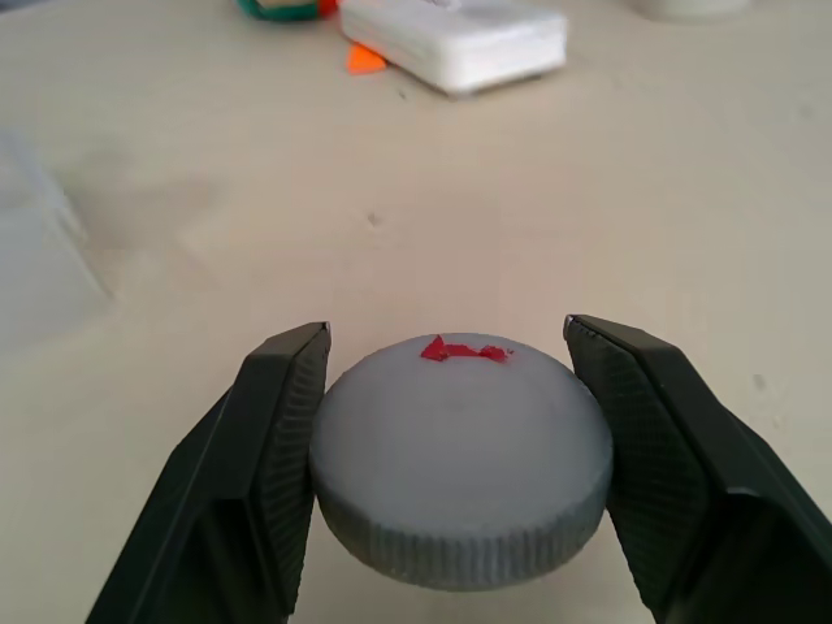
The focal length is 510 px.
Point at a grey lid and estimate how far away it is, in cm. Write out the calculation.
Location: (463, 468)
Endpoints: (311, 462), (611, 462)
Size in pixels = 611 - 311 = 300 px
True size ≈ 4.3 cm
Distance from the camera = focal length × true size / size in pixels = 510 × 4.3 / 300 = 7.3 cm
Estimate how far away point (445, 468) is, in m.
0.07
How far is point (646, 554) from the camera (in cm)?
6.8
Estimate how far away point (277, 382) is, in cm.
7.0
